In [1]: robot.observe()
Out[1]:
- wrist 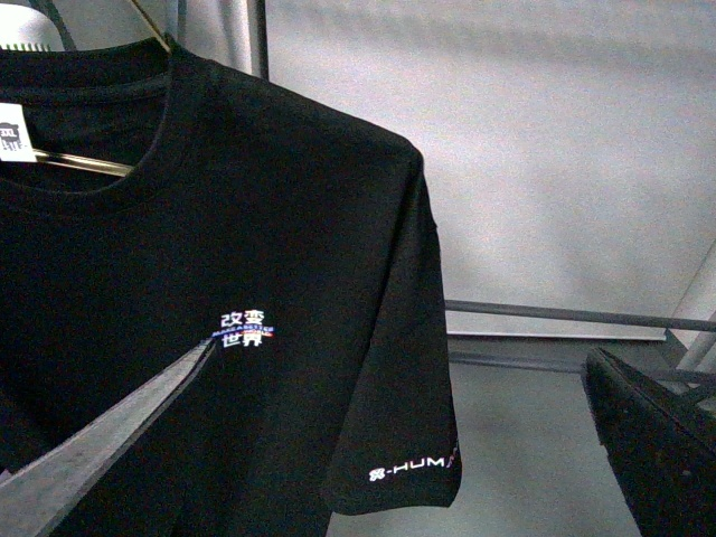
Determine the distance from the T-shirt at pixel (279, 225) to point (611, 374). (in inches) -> roughly 9.3 inches
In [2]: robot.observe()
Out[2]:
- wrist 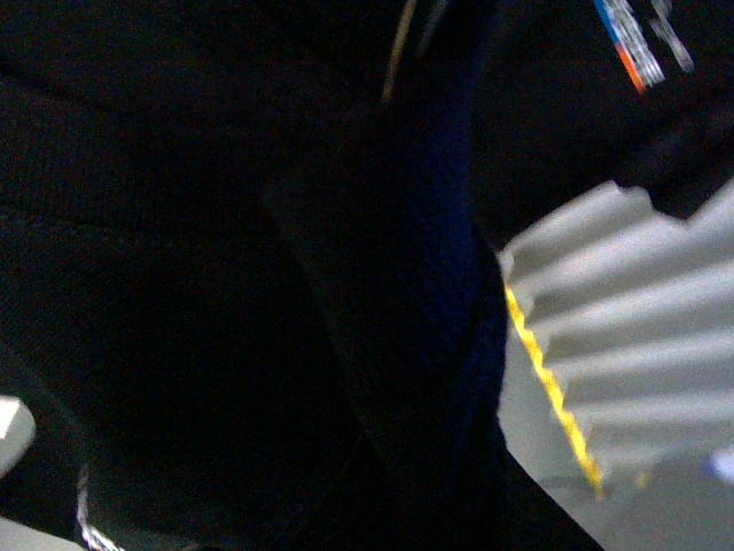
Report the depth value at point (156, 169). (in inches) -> roughly 3.5 inches
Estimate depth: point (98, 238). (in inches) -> roughly 3.5 inches
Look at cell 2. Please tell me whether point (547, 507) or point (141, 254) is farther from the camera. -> point (141, 254)
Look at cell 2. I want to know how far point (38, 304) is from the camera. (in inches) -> roughly 3.6 inches
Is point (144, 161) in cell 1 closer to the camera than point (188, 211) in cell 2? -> nope
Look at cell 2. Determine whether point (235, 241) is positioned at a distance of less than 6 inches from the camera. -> yep
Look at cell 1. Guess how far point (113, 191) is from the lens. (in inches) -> roughly 10.3 inches
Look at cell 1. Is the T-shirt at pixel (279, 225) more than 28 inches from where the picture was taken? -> nope
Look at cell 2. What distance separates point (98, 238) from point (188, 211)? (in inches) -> roughly 0.7 inches
